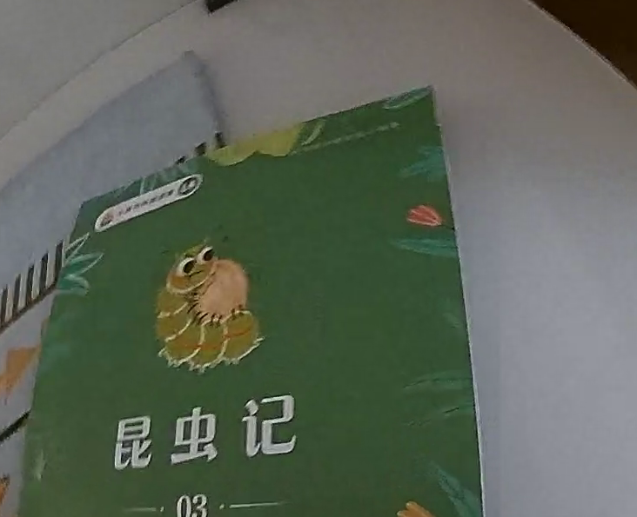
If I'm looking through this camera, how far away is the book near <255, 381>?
6.2 inches
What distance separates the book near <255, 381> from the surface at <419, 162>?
3.7 inches
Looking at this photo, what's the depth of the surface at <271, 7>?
12.9 inches
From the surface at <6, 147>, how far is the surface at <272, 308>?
13.5 inches
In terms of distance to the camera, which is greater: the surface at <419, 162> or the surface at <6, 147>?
the surface at <6, 147>
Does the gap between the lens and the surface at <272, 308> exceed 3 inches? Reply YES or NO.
YES
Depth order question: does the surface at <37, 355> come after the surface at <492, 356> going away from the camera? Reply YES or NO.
YES
